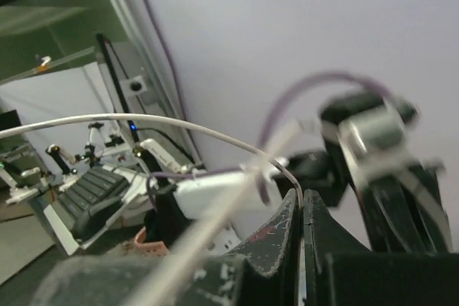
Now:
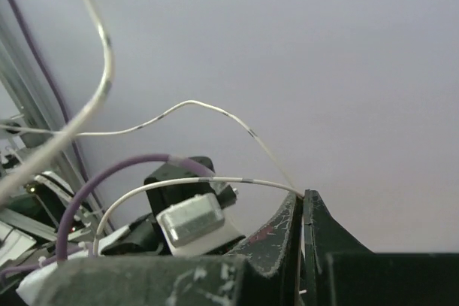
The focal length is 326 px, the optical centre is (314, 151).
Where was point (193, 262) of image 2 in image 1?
on the gripper
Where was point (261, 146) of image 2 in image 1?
hidden
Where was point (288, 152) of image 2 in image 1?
hidden
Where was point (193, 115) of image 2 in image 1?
[284, 73]
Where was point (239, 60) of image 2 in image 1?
[328, 17]
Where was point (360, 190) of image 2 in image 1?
[445, 149]
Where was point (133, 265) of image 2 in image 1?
on the gripper
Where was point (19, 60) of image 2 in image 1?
[141, 27]
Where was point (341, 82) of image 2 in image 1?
[430, 34]
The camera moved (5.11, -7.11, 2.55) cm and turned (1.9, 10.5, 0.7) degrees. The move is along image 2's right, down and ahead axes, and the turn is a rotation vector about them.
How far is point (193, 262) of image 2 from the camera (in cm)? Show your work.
In image 1: it moves with the camera, so can't triangulate
Depth by eye ≈ 3.3 cm
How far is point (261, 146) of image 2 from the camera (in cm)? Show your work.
In image 1: hidden, so can't triangulate
Depth by eye ≈ 69.3 cm
